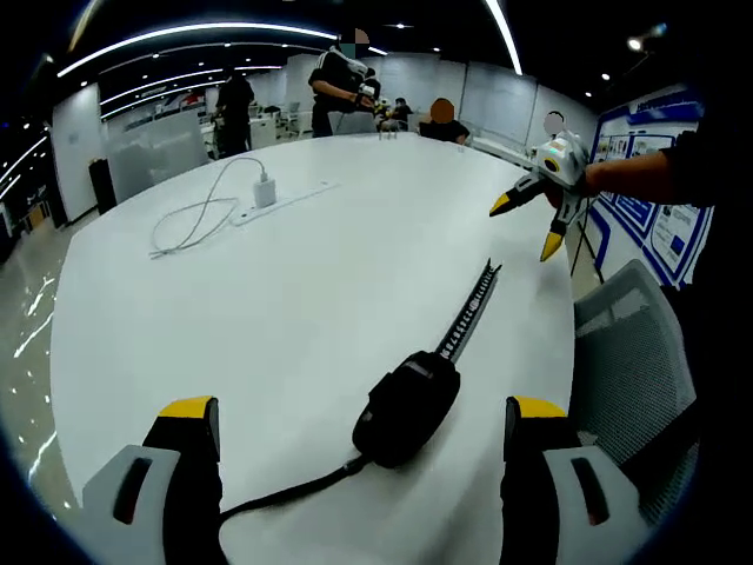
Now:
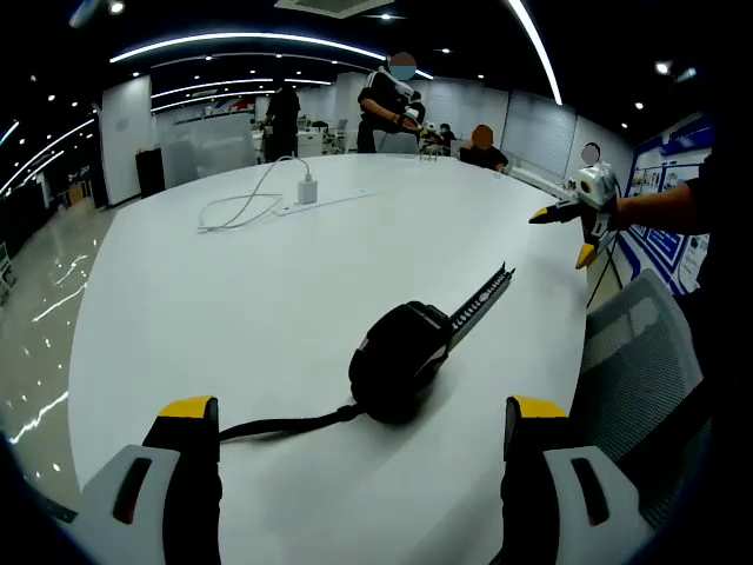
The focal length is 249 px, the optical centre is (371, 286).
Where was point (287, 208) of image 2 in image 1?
[245, 215]
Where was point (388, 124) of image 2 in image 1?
[345, 103]
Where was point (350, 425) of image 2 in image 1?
[358, 477]
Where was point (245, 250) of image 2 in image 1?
[203, 275]
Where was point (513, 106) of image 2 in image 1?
[471, 77]
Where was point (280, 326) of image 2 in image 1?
[258, 373]
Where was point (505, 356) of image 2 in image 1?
[500, 367]
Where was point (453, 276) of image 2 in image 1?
[435, 278]
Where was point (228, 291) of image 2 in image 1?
[193, 333]
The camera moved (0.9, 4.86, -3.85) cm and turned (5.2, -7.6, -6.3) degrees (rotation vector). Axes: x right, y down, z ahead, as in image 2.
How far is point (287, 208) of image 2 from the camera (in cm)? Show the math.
Same point in image 1: (245, 215)
Lens distortion: too large to triangulate
Depth by eye ≈ 51.5 cm
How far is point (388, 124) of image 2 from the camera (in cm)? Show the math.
Same point in image 1: (345, 103)
Lens distortion: too large to triangulate
Depth by eye ≈ 136.4 cm
